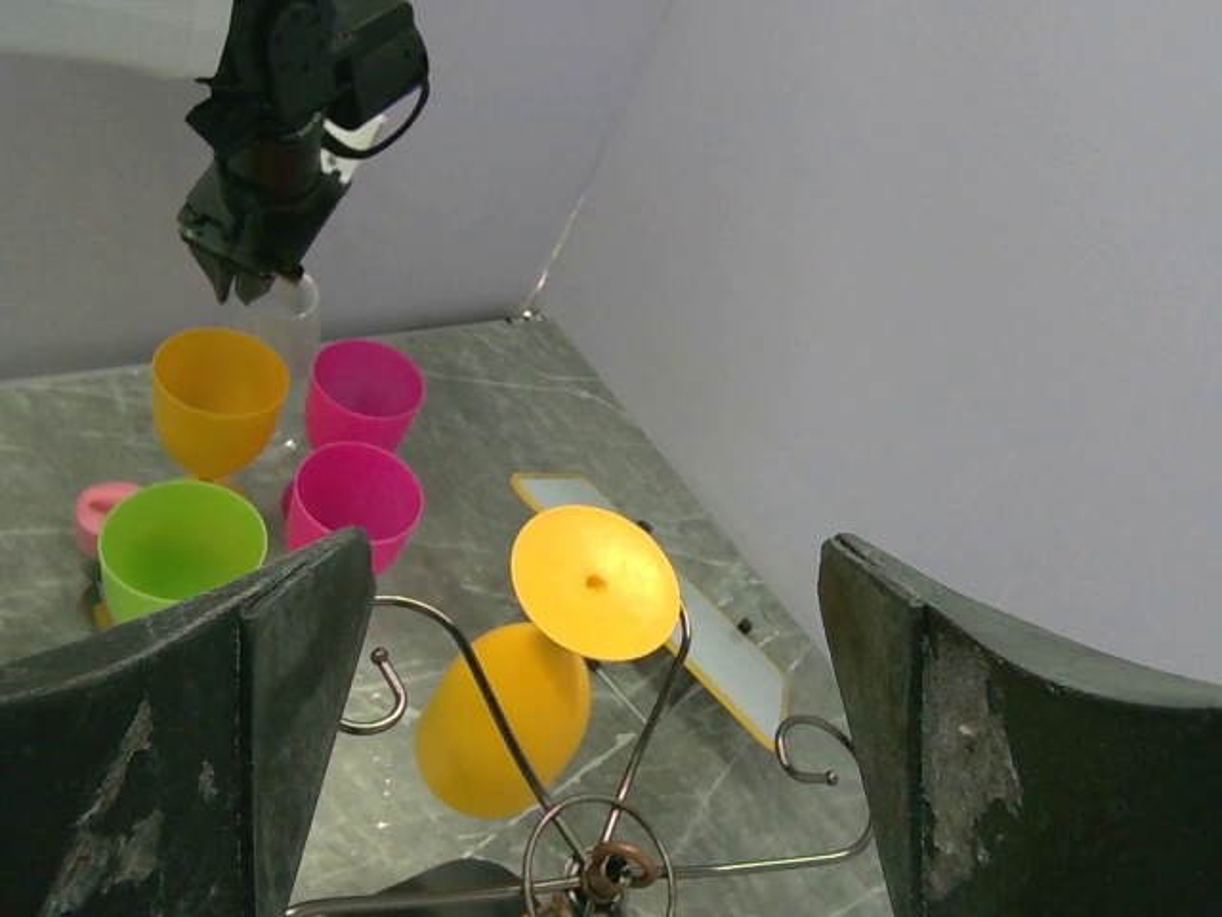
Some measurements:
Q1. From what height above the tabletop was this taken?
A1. The camera is at 57.1 centimeters.

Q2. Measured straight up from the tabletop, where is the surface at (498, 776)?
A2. It's 21.2 centimeters up.

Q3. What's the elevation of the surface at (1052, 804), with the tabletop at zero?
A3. It's 52.0 centimeters up.

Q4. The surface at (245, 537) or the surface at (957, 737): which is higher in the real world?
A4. The surface at (957, 737) is higher.

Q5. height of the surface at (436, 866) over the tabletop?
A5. It's 0.0 centimeters up.

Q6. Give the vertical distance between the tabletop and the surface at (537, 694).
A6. It's 26.6 centimeters up.

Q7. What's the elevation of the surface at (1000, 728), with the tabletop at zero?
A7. Its height is 51.7 centimeters.

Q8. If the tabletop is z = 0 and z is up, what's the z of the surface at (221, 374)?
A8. It's 12.9 centimeters up.

